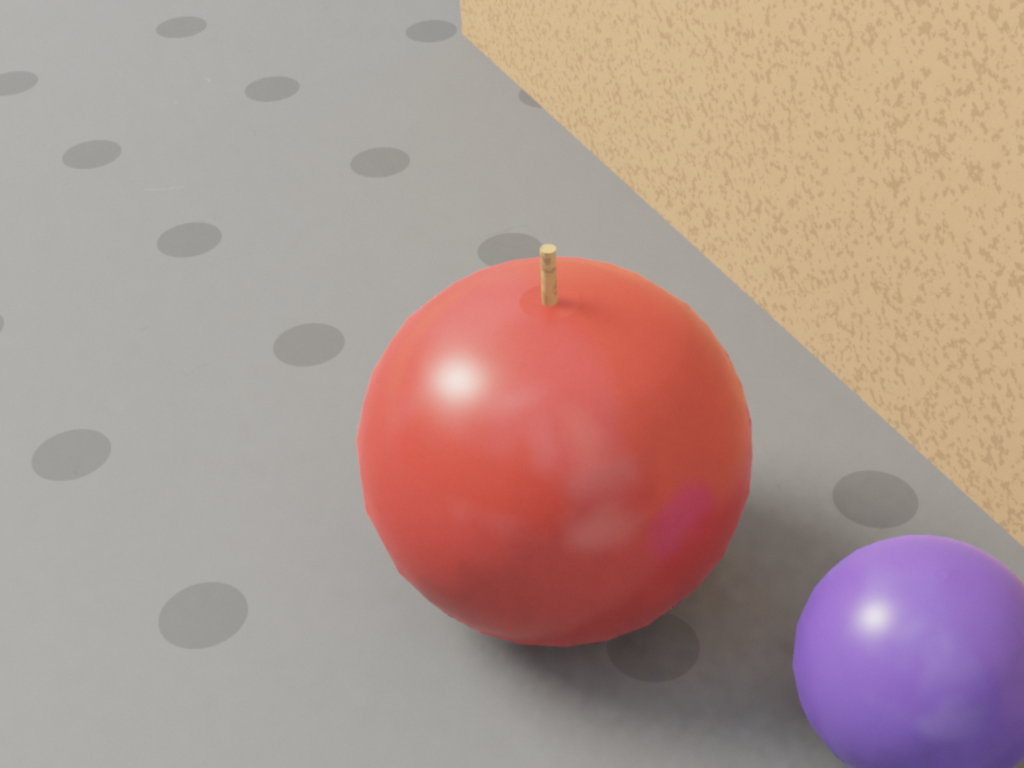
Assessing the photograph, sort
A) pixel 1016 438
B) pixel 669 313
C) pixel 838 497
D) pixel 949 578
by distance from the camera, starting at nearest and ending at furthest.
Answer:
pixel 949 578, pixel 669 313, pixel 1016 438, pixel 838 497

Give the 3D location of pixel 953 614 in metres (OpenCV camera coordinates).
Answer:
(0.064, 0.033, 0.206)

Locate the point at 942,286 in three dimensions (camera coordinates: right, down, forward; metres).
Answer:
(0.081, -0.018, 0.268)

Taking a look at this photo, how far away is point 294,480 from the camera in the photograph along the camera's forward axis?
0.292 m

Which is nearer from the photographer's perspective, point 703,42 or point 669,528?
point 669,528

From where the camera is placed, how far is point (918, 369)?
28.3 cm

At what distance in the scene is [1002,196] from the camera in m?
0.245

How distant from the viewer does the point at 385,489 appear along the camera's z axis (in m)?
0.230

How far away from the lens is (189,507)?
287 mm

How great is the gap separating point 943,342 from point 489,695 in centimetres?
10.9

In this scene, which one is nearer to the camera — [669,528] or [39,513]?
[669,528]

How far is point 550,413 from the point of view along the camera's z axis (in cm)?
21.6

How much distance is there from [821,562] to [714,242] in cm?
10.2

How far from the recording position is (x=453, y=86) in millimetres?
426

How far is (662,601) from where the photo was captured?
0.232m

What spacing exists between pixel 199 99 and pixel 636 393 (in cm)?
25.1

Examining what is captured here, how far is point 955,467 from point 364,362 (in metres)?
0.129
